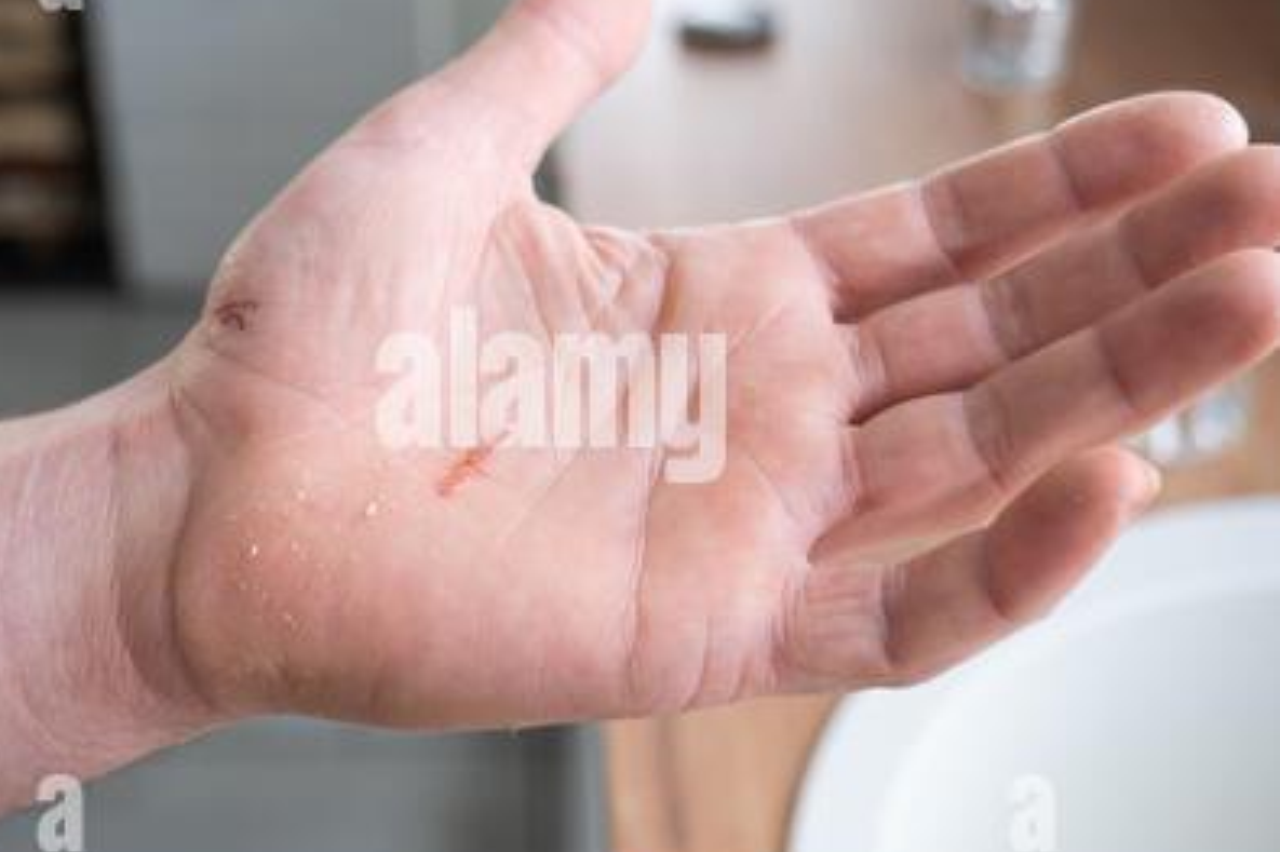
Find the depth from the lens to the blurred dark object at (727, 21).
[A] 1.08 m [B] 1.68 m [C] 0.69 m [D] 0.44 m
B
